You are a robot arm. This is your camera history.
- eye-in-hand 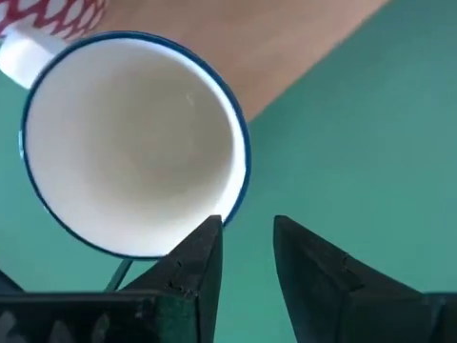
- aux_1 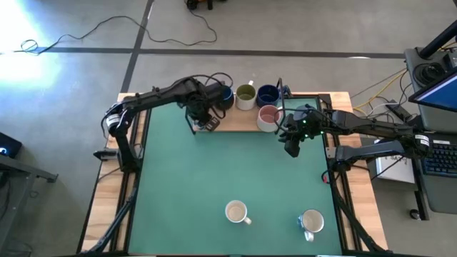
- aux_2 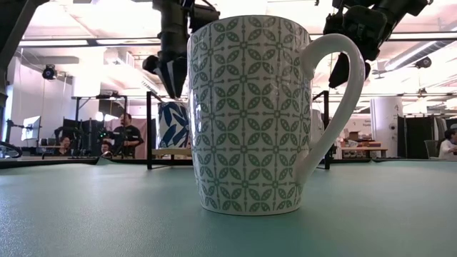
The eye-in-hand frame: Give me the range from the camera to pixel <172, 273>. 6.5 cm
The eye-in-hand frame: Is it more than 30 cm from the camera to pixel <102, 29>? No
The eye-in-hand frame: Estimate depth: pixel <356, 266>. 7.0 cm
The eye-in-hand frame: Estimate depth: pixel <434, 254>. 28.2 cm
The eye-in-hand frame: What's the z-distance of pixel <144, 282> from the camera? 6.1 cm
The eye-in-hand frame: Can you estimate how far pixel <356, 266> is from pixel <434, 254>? 27.1 cm
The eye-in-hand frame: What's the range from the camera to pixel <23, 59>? 12.7 cm
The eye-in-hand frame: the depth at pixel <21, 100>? 24.5 cm
